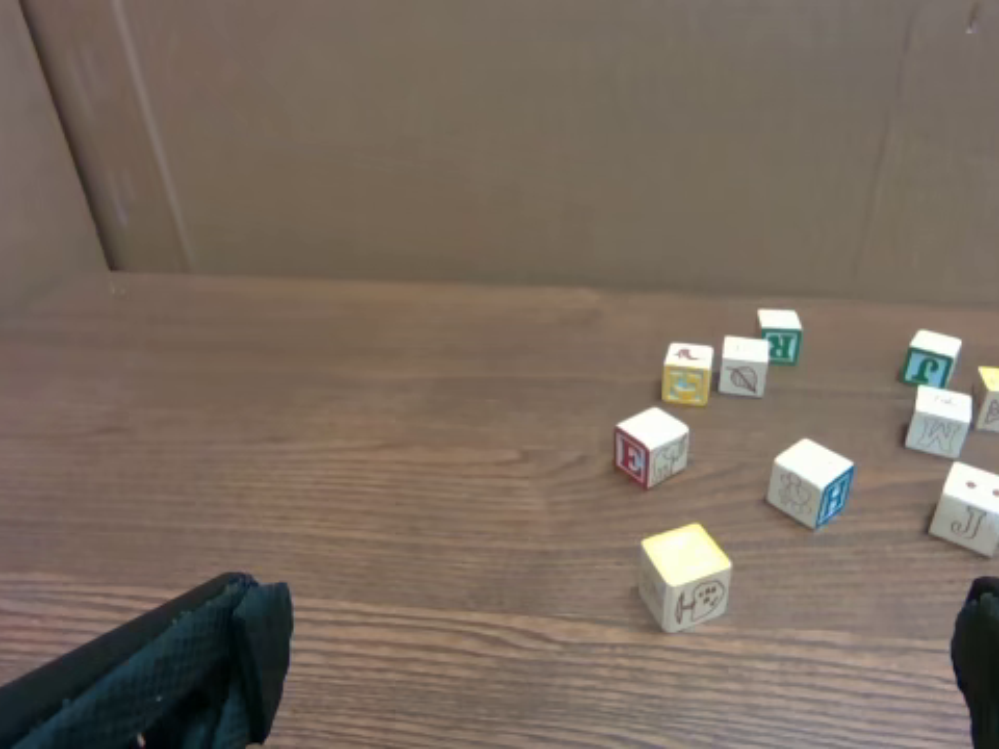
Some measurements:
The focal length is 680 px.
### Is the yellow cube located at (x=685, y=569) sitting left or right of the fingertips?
Right

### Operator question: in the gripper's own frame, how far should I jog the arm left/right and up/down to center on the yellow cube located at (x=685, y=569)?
Right: 37mm, down: 124mm

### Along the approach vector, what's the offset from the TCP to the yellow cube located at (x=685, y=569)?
147mm

